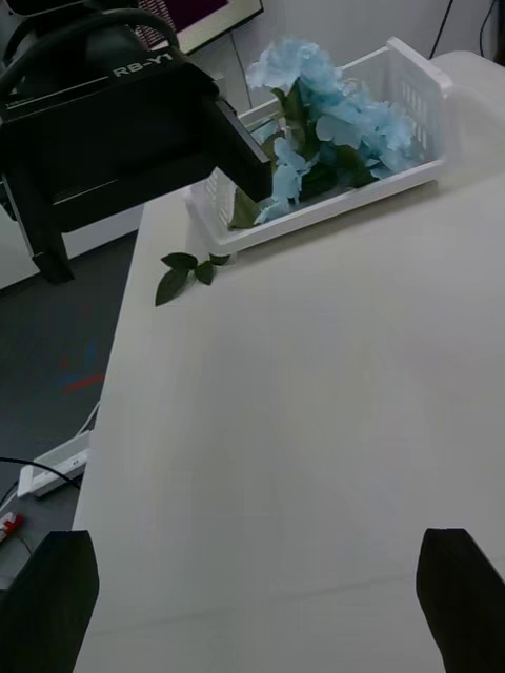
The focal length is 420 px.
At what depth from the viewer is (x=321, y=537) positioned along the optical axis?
0.332 meters

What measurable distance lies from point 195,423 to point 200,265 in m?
0.294

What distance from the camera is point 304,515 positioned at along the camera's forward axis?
1.142ft

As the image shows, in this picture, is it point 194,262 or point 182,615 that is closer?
point 182,615

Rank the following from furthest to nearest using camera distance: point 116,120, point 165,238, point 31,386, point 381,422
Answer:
point 31,386 > point 165,238 > point 381,422 > point 116,120

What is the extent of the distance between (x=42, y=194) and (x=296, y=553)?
311 millimetres

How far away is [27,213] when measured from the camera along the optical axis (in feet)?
0.624

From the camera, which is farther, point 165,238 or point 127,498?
point 165,238

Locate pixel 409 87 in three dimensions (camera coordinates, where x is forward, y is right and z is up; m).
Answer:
(0.603, 0.239, 0.369)

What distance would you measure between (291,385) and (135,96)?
312mm

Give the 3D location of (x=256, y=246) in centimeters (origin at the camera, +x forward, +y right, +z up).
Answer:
(64.3, 1.4, 14.2)

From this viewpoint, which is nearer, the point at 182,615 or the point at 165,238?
the point at 182,615

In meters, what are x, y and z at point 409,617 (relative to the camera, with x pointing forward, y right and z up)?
(0.276, 0.110, -0.189)

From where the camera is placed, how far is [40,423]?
1783mm

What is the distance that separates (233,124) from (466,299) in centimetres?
33.1

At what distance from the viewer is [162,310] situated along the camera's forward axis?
2.083 feet

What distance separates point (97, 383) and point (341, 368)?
62.28 inches

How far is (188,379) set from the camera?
20.19 inches

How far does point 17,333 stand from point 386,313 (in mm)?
2458

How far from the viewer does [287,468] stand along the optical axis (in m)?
0.382

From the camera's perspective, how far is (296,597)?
31.0 centimetres

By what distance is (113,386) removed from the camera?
0.563 m

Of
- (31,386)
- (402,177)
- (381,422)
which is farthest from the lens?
(31,386)
